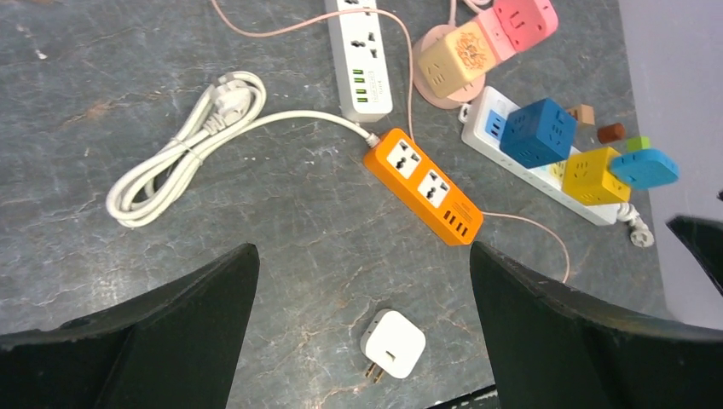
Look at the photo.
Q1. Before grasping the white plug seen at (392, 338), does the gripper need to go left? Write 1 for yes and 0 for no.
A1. 0

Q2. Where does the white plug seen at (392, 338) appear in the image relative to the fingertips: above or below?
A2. The white plug seen at (392, 338) appears below the fingertips in the image.

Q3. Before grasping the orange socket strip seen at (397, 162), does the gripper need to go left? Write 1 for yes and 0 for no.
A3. 0

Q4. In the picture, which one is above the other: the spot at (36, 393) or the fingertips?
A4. The fingertips appear above the spot at (36, 393) in the picture.

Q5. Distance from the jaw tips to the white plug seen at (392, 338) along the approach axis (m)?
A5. The white plug seen at (392, 338) is 0.060 m ahead.

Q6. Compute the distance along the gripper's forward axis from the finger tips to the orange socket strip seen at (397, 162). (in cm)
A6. Still 21.4 cm.

